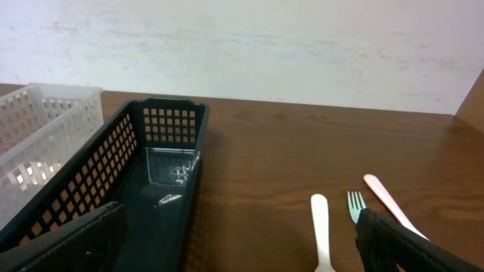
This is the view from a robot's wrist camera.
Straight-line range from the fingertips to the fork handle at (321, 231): twenty-four centimetres.
